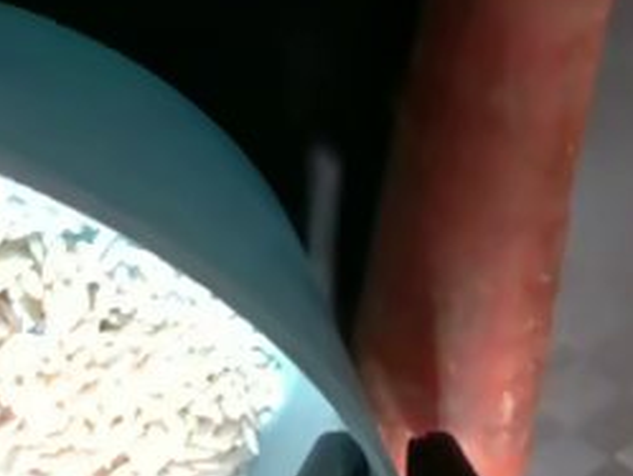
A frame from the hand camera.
Q: Find the depth of the surface at (197,143). Answer in centimetres. Leave out the unit.
A: 9.5
Q: Quick check: how far is the surface at (197,143) from the surface at (619,138) (centimetres)? Leave out the unit.
A: 5.5
Q: What depth would a depth sensor at the camera report for the surface at (619,138) (centimetres)? Leave out the unit.
A: 10.6
